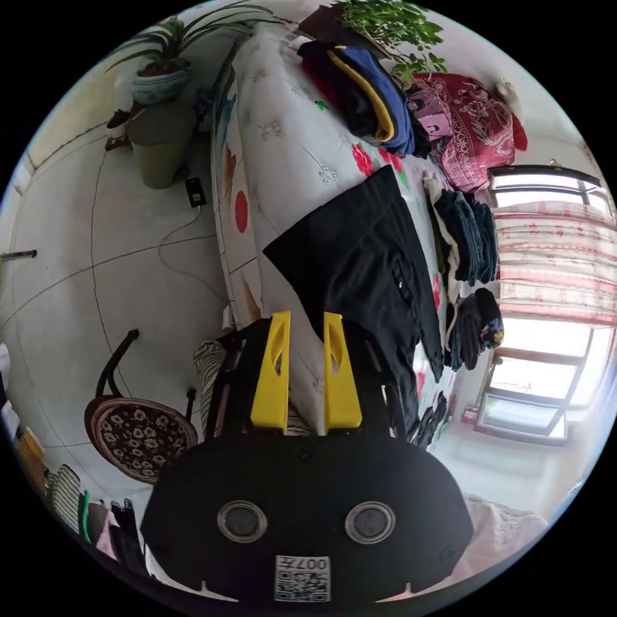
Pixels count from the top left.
Estimate how far pixel (x=407, y=229) lies from pixel (x=254, y=176) in the physical scene. -> 38 cm
How far do you reckon pixel (x=449, y=250) is from pixel (x=293, y=174)? -> 75 cm
Who's closer to the camera, pixel (x=434, y=373) or pixel (x=293, y=174)? -> pixel (x=293, y=174)
Would you say pixel (x=407, y=229) sits under 60 cm away from the camera? -> yes
